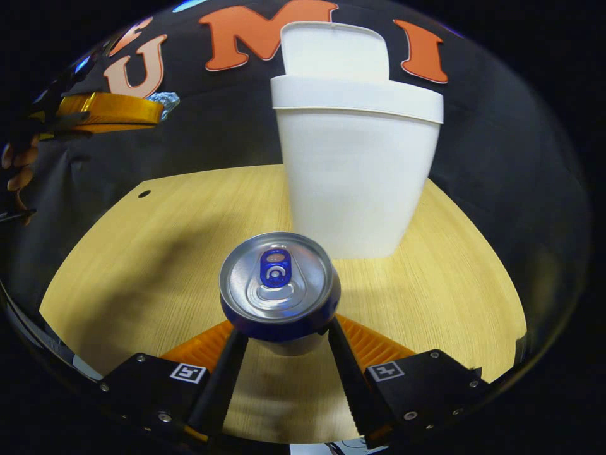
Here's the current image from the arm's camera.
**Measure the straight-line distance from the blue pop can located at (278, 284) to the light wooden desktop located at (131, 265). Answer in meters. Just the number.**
0.344

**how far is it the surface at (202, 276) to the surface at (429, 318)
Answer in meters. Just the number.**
0.333

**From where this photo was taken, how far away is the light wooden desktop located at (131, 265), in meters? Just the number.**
0.259

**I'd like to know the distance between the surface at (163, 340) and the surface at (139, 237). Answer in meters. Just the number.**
0.275

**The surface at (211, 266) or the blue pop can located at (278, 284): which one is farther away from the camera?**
surface at (211, 266)

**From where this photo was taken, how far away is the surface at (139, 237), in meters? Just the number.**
0.324

